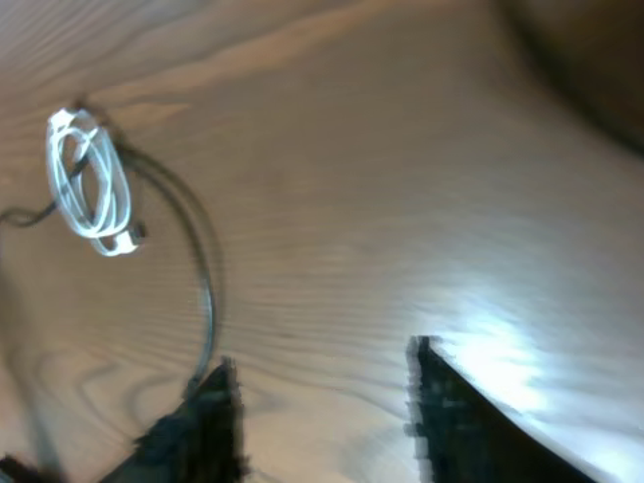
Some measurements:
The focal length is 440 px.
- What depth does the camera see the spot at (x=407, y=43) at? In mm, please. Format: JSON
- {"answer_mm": 171}
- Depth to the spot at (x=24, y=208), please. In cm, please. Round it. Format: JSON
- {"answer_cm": 42}
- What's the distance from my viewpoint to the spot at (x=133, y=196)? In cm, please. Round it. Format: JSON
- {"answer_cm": 30}
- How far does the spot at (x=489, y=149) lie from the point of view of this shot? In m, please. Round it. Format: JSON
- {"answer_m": 0.16}
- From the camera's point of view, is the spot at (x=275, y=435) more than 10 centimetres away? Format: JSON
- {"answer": true}
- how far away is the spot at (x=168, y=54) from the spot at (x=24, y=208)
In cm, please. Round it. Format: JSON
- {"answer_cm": 27}
